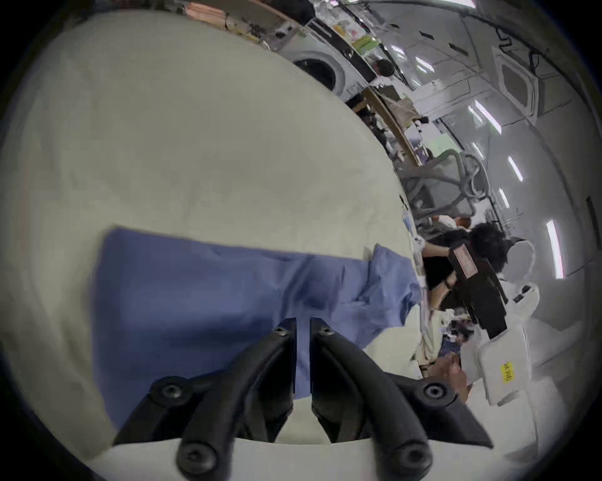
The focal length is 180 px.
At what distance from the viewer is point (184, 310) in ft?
0.311

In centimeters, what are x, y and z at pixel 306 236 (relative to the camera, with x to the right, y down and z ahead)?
(0.6, -0.5, 20.3)

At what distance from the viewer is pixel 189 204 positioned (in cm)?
12.0

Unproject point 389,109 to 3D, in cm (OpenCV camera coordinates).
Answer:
(66.6, -98.7, 99.5)

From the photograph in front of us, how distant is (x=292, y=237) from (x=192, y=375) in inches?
6.08

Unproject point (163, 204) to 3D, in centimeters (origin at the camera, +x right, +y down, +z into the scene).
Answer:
(-10.2, -2.7, 10.5)

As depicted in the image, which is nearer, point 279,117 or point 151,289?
point 151,289

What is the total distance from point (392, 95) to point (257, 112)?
161.3 centimetres

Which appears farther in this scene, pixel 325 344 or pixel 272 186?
pixel 272 186

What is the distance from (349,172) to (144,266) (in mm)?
386

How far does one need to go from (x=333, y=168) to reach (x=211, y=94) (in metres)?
0.240

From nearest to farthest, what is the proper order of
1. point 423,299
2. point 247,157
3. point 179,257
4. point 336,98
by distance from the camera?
point 179,257
point 247,157
point 423,299
point 336,98

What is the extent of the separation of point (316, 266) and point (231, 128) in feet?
0.618

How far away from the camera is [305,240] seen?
0.200 metres

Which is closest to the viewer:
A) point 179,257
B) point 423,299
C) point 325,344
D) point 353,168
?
point 325,344

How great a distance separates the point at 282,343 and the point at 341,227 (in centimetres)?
21.1

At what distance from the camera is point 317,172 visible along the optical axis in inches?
10.48

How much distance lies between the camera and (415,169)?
995mm

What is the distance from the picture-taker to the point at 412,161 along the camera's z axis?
147.3 cm

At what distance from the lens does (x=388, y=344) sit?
27.3 cm

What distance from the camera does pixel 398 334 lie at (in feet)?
1.047

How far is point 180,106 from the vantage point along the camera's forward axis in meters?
0.129

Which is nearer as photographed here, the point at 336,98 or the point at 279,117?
the point at 279,117
